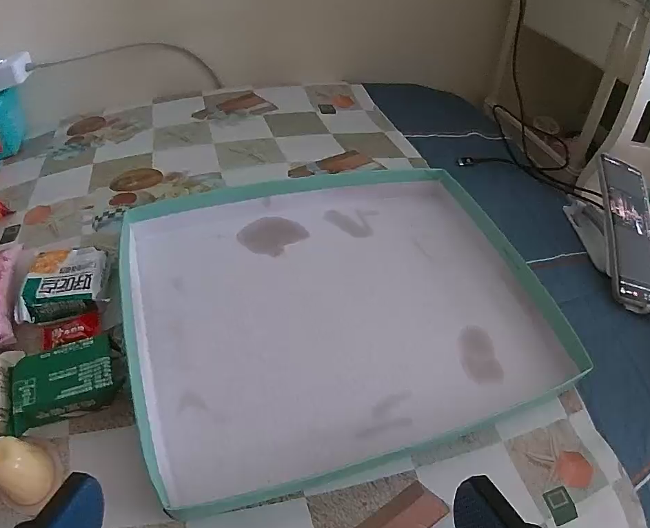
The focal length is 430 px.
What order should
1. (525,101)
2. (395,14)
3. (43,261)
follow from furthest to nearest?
(525,101), (395,14), (43,261)

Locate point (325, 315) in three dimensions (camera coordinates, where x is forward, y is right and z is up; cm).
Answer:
(28.6, 0.1, -3.5)

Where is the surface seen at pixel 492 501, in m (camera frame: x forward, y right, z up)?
(0.083, 0.041, -0.053)

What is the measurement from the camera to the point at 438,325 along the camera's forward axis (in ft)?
0.960

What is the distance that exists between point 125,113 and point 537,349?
1.722 feet

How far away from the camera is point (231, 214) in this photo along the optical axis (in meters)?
0.337

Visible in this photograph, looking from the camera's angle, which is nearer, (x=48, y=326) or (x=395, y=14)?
(x=48, y=326)

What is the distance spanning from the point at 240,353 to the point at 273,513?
102mm

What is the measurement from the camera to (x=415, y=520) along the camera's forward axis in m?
0.193

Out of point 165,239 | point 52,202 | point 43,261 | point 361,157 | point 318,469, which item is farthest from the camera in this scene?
point 361,157

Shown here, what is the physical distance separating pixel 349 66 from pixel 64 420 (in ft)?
1.911

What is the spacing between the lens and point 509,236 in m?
0.386

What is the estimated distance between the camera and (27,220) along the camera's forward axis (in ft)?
1.084

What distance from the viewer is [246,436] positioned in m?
0.218

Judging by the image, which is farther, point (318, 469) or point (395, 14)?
point (395, 14)

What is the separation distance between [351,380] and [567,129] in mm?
787

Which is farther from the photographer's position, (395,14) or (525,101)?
(525,101)

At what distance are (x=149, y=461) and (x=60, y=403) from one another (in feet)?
0.228

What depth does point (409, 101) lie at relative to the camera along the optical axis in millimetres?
581

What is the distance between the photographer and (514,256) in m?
0.323

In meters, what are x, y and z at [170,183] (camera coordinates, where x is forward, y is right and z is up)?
(0.378, -0.142, 0.080)

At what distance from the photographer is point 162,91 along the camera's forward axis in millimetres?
518

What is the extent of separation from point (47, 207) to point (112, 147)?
113mm
